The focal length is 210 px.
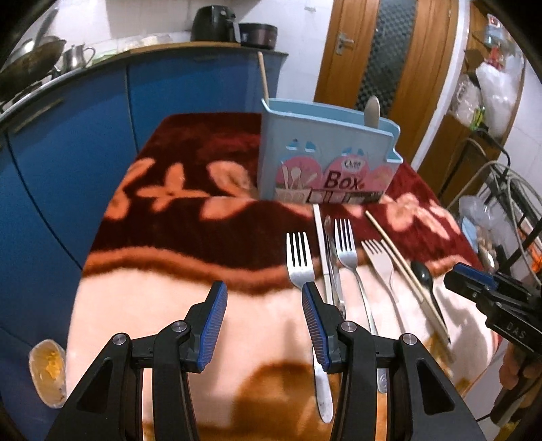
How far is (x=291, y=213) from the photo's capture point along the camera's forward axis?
0.231 metres

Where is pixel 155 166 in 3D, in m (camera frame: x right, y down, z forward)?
(-0.164, -0.097, 0.268)

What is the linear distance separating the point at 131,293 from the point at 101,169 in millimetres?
537

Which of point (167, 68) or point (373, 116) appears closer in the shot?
point (373, 116)

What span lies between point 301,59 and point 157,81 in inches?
45.26

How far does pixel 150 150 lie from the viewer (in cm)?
30.0

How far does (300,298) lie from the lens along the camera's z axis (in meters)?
0.170

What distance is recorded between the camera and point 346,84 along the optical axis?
44.35 inches

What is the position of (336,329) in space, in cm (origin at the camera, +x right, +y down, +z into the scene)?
(2.8, 3.9, 7.5)

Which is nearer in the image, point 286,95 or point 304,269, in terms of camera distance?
point 304,269

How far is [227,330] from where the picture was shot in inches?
5.71

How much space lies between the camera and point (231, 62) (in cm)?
74.5

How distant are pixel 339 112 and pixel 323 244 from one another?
17.0 centimetres

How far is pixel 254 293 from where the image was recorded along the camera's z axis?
6.63 inches

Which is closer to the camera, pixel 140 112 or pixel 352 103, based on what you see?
pixel 140 112

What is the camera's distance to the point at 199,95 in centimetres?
69.8

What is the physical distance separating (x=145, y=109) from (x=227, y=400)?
0.741 meters

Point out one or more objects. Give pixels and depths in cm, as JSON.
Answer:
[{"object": "wooden spoon", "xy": [372, 110], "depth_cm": 18.1}, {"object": "knife", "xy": [337, 278], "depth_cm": 18.6}, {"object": "light blue utensil box", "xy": [325, 160], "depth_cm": 20.9}, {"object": "white plastic fork", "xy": [379, 263], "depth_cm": 19.2}, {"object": "black plastic spoon", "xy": [423, 274], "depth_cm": 18.8}, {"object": "wooden chopstick", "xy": [403, 264], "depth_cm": 20.0}]
